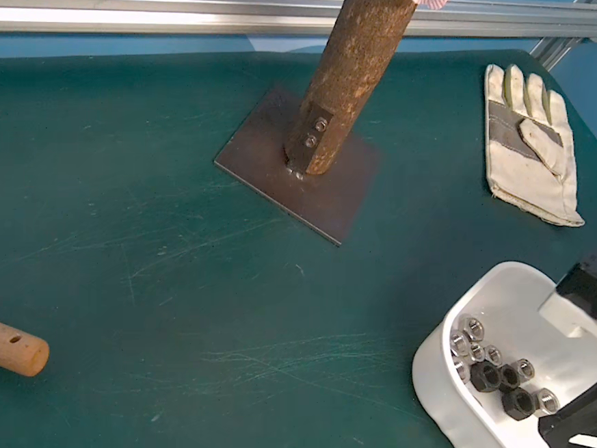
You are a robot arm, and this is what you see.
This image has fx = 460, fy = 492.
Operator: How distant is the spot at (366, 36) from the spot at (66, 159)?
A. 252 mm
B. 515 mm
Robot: A
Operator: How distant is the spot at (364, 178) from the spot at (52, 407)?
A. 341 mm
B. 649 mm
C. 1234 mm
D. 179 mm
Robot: A
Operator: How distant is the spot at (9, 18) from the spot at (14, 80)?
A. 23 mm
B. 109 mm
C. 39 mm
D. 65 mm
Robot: D
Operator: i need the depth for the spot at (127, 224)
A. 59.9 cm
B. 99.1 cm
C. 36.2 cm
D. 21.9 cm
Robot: C
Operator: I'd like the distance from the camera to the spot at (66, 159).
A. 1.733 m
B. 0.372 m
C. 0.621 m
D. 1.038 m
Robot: B
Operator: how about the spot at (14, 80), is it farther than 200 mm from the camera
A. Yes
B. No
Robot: A
